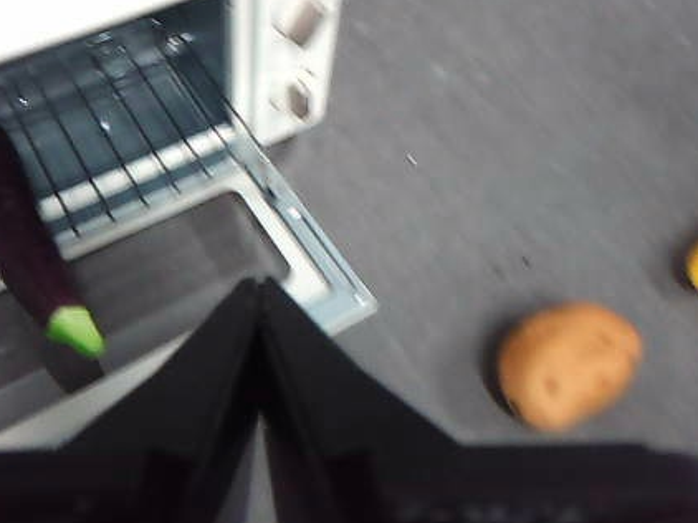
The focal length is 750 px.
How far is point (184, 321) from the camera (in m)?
0.521
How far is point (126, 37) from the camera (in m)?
0.634
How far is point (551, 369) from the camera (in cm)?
45.1
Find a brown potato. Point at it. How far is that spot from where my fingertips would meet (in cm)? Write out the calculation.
Where the fingertips would meet: pixel (257, 303), depth ≈ 13.3 cm
Brown potato: pixel (569, 358), depth ≈ 45.2 cm
Ahead = object depth - fingertip depth = 45.2 - 13.3 = 31.9 cm
Right of the fingertips ≈ 18.7 cm
Down from the fingertips ≈ 9.7 cm
Total distance = √(ahead² + right² + down²) = √(31.9² + 18.7² + 9.7²) = 38.2 cm
